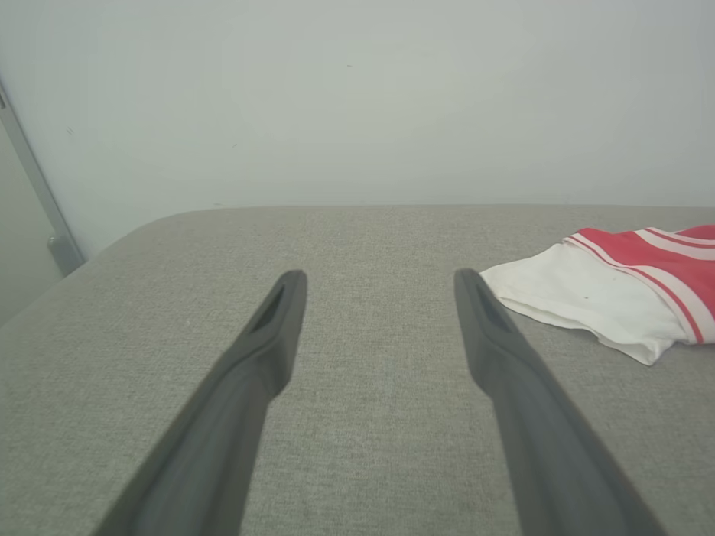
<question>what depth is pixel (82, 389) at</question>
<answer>269 millimetres from the camera.</answer>
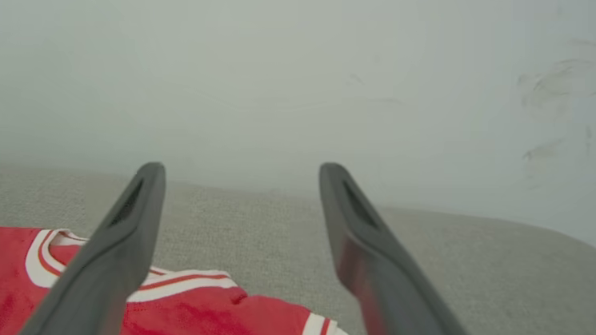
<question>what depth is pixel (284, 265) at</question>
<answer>311 millimetres from the camera.</answer>
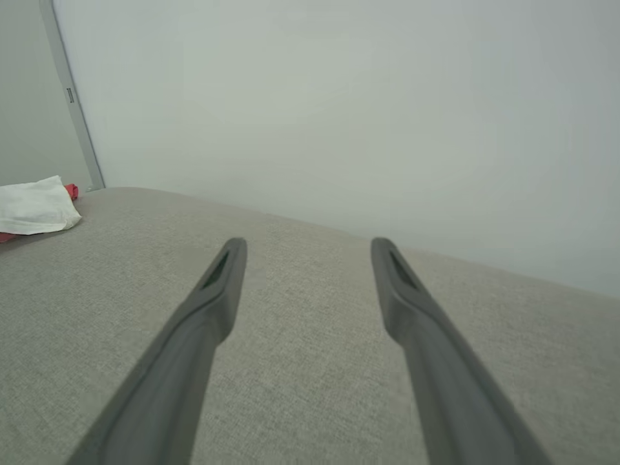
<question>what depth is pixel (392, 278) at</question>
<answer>87 millimetres from the camera.</answer>
